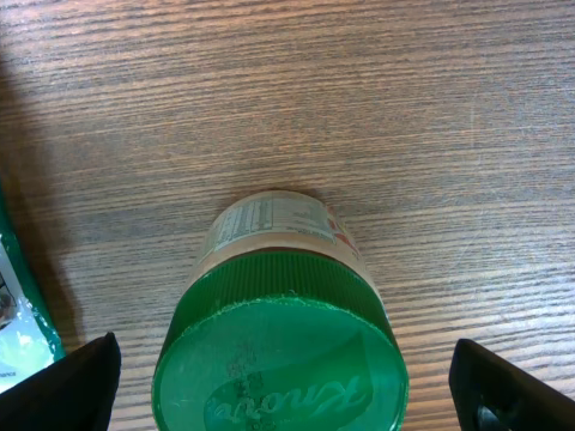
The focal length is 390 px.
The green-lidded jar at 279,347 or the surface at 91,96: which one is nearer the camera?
The green-lidded jar at 279,347.
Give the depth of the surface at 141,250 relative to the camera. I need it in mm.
173 mm.
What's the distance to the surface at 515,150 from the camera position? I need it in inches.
6.4 in.
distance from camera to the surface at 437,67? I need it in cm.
15.0 cm.
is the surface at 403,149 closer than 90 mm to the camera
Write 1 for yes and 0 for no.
0
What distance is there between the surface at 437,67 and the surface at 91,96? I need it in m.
0.135 m.
